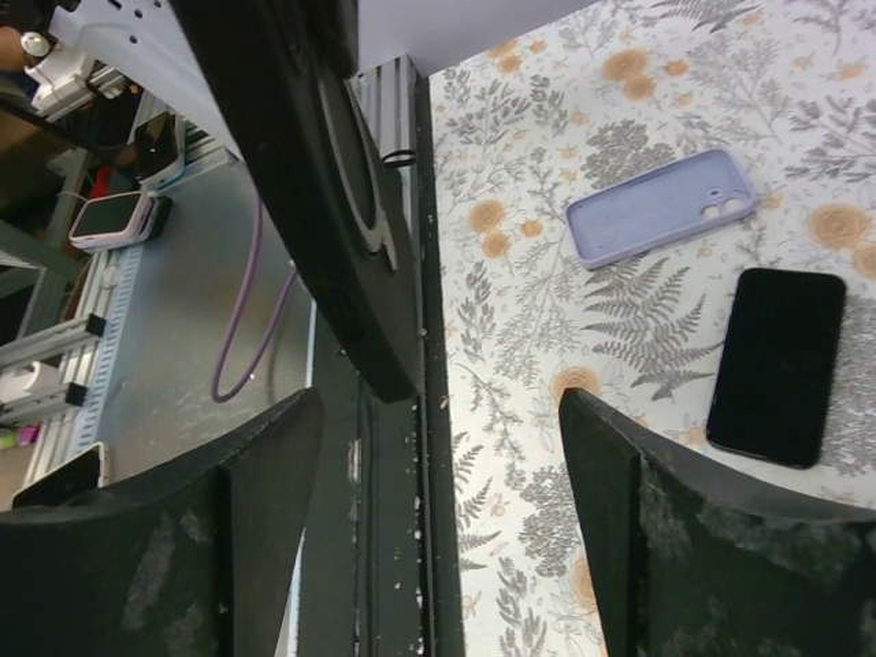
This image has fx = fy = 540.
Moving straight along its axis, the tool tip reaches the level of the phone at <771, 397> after 5.0 in.
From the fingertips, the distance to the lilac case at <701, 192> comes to 16.4 in.
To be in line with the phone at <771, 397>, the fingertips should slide 9.2 in right.
